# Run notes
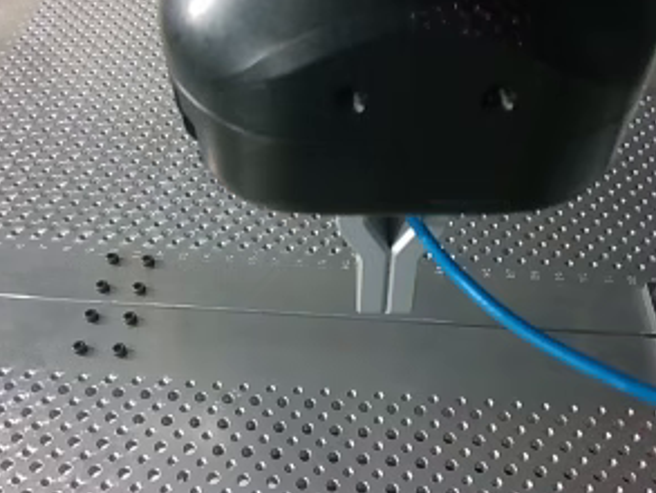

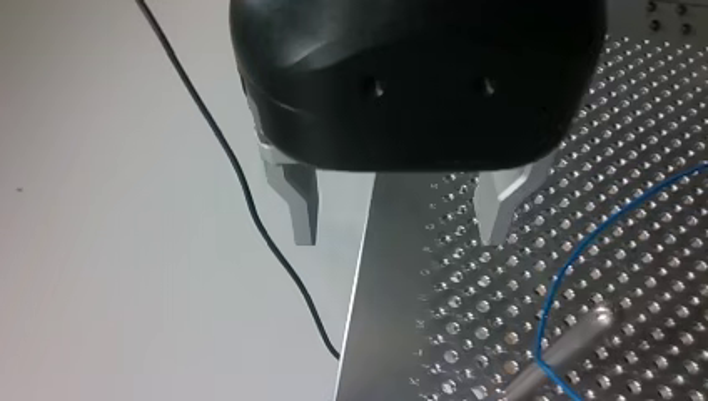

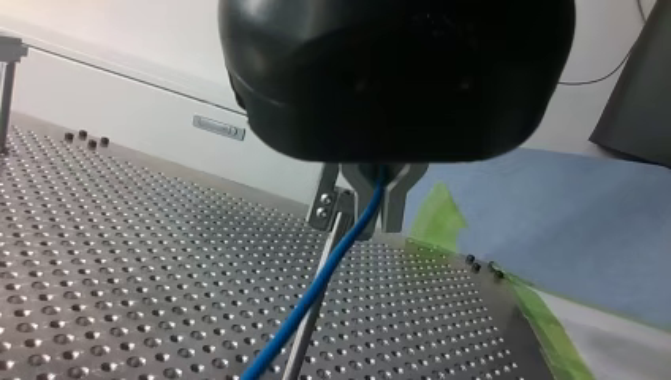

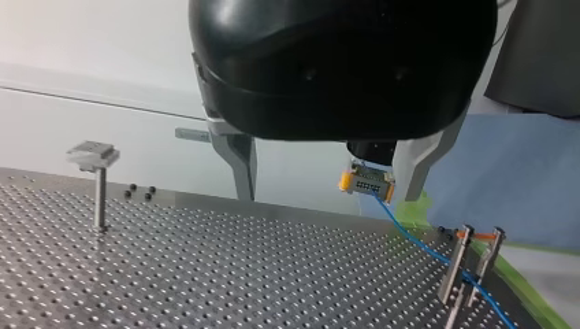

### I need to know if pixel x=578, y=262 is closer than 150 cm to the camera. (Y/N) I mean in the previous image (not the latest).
Y

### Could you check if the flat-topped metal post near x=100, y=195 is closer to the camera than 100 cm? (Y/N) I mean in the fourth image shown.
Y

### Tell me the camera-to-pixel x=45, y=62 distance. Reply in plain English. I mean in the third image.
Estimated at 106 cm.

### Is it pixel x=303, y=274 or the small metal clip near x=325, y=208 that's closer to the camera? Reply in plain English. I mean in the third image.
It's the small metal clip near x=325, y=208.

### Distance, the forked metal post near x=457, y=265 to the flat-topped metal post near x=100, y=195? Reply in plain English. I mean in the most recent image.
41 cm or so.

